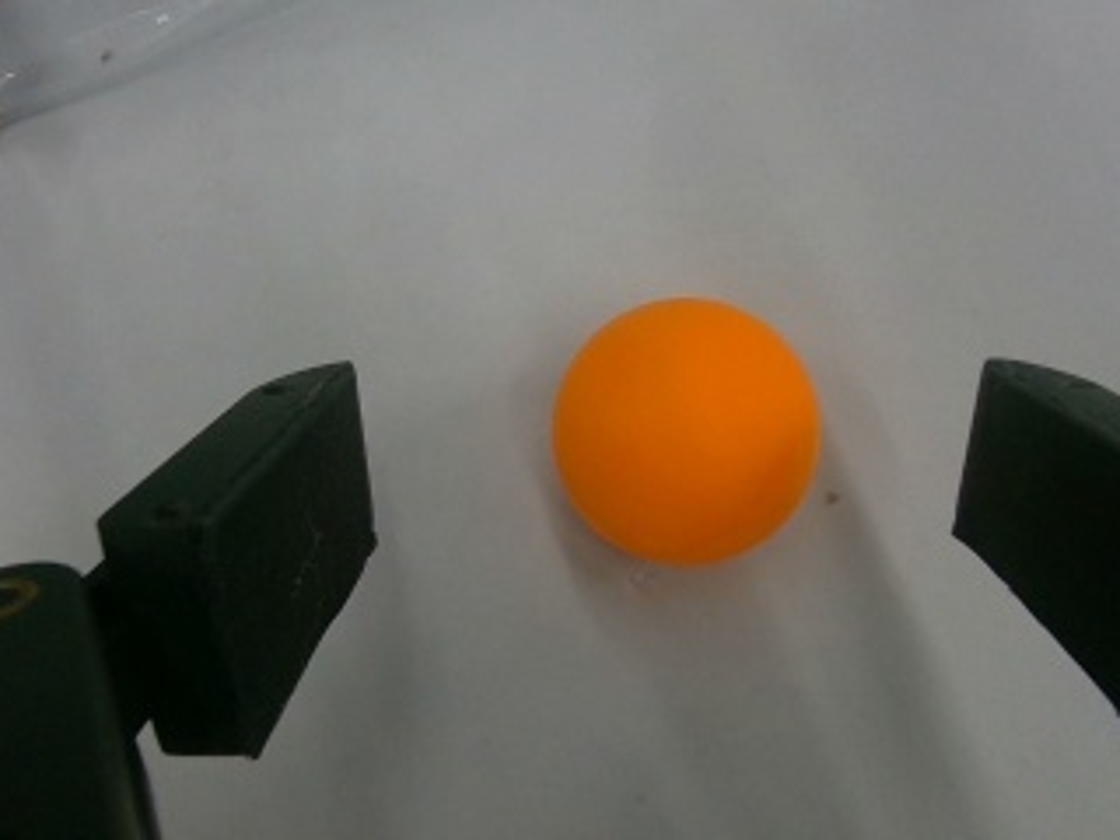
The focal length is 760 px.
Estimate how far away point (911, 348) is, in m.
0.141
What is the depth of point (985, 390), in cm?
9.2
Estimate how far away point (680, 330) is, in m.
0.107
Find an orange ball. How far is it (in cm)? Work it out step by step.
Location: (687, 404)
Edge pixels: (554, 430), (817, 430)
Size in pixels = 817 - 554 = 263 px
Actual size ~ 3.8 cm
Depth = focal length * actual size / size in pixels = 760 * 3.8 / 263 = 11.0 cm
